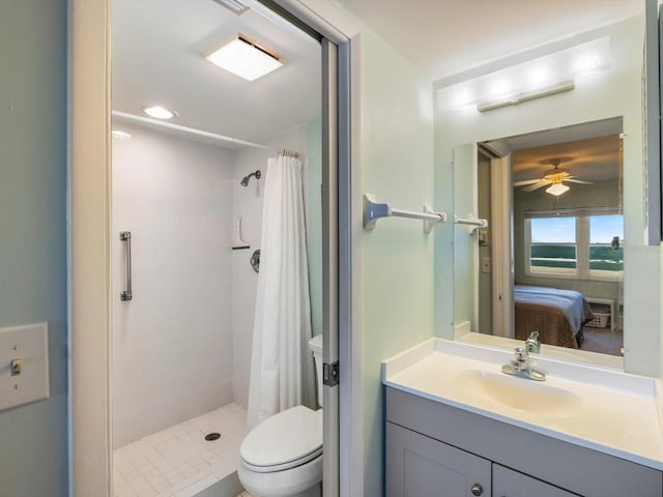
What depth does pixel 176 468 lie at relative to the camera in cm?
205

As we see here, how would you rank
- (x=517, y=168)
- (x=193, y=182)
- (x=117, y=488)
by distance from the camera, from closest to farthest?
(x=517, y=168), (x=117, y=488), (x=193, y=182)

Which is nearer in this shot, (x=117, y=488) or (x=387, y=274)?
(x=387, y=274)

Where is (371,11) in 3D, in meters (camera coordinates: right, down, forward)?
(0.14, -0.85, 1.20)

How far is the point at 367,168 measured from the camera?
129 cm

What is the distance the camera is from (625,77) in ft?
4.16

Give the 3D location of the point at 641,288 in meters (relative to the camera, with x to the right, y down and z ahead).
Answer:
(1.13, 0.15, 1.22)

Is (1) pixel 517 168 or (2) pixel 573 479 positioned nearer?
(2) pixel 573 479

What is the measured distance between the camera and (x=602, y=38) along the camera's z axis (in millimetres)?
1253

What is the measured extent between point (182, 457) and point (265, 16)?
8.13 ft

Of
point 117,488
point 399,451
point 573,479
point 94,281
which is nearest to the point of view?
point 94,281

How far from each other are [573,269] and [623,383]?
0.46 meters

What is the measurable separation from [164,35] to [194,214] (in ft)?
4.90

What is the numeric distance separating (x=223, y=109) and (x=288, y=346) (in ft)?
5.02

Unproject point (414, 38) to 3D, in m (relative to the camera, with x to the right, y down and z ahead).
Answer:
(0.34, -0.85, 1.36)

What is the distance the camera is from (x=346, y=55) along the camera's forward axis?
1218 mm

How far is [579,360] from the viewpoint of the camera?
137 centimetres

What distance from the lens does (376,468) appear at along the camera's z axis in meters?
1.34

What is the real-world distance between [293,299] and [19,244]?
170cm

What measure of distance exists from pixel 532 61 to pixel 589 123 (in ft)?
1.13

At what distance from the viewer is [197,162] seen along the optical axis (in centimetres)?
262

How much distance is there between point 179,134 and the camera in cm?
245

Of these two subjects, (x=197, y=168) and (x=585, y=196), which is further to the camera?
(x=197, y=168)
